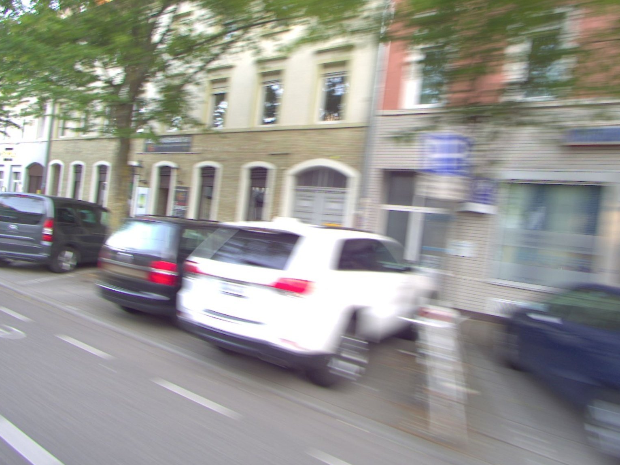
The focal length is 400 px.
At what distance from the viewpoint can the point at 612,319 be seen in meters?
3.82

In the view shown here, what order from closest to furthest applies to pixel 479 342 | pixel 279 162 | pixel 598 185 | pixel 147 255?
pixel 147 255 < pixel 479 342 < pixel 598 185 < pixel 279 162

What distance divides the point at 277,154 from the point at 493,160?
898 centimetres

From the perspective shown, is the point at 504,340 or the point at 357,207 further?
the point at 357,207

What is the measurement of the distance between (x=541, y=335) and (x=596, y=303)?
819 millimetres

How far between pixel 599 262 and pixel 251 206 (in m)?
10.4

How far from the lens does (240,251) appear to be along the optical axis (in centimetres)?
423

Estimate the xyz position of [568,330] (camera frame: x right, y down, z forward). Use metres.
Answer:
(2.79, 1.01, 4.17)

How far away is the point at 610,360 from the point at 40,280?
10095 millimetres

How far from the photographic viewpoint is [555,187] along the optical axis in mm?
8798

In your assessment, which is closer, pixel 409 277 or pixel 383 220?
pixel 409 277

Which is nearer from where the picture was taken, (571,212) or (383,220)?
(571,212)

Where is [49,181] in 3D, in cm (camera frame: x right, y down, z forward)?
(-1379, -255, 2186)

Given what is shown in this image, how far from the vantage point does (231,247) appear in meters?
4.35

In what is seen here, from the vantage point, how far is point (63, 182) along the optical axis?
824 inches

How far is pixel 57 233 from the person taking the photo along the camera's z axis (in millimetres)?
9486

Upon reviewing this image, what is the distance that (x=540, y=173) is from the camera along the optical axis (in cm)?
885

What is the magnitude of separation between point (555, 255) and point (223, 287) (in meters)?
7.74

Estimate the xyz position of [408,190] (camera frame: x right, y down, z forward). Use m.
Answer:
(3.30, -1.34, 13.26)

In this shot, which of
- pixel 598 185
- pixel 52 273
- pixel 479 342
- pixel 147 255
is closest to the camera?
pixel 147 255

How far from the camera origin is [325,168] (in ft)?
40.2

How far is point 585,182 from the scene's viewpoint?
8361mm

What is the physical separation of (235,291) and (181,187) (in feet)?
41.3
